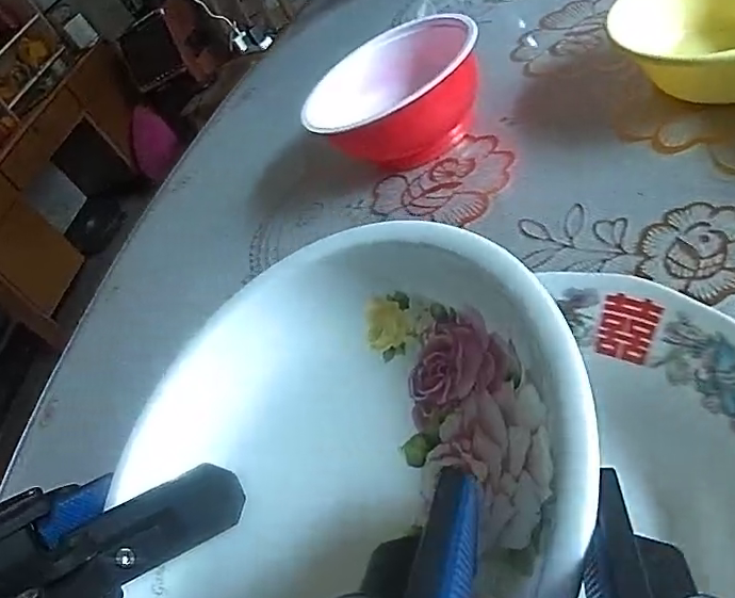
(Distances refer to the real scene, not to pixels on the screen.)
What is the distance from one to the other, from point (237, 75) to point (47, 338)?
132.2cm

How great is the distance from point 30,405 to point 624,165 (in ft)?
9.030

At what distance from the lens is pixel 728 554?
0.457 ft

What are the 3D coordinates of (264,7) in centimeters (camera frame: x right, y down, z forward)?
(-43.1, -107.4, 227.8)

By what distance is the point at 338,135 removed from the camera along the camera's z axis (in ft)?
1.169

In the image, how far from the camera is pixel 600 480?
0.097 m

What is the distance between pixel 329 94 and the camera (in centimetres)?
41.0

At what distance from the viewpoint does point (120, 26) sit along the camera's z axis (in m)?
2.696

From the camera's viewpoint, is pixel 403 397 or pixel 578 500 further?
pixel 403 397

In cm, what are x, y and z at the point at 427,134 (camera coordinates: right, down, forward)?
(3.2, -9.1, 35.8)

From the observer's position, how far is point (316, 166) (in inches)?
18.04

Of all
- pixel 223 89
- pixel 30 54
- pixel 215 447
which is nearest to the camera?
pixel 215 447

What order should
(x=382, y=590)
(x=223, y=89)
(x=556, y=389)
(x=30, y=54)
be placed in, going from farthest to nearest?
(x=30, y=54), (x=223, y=89), (x=556, y=389), (x=382, y=590)

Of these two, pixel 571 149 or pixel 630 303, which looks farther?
pixel 571 149

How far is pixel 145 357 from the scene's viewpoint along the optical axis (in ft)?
1.405

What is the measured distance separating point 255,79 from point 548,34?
0.364 m

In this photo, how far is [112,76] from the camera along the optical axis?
2.828m

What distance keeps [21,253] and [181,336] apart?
253.0 centimetres

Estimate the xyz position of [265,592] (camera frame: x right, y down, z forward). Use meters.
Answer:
(-0.029, 0.072, 0.153)

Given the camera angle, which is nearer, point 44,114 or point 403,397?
point 403,397

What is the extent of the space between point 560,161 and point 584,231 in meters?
0.056

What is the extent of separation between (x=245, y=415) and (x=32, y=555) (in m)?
0.093

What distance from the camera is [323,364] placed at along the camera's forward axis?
6.78 inches
